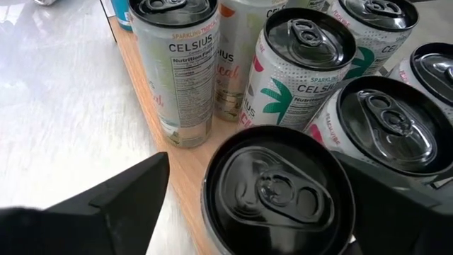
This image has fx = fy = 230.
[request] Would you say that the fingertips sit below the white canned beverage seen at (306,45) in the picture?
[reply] yes
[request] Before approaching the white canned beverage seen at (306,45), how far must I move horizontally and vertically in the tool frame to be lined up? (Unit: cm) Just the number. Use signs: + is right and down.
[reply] 3.7, -5.3
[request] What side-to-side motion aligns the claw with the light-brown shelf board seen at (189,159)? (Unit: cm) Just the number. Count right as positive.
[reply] -4.9
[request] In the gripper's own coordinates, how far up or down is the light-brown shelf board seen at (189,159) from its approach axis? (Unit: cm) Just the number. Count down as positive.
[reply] 6.4
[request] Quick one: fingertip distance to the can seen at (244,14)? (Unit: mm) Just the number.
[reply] 111
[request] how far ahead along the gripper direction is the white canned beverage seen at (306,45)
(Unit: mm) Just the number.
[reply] 45
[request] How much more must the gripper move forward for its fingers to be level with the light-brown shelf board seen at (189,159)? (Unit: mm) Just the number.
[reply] 126
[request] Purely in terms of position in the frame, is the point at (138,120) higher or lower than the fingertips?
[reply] higher
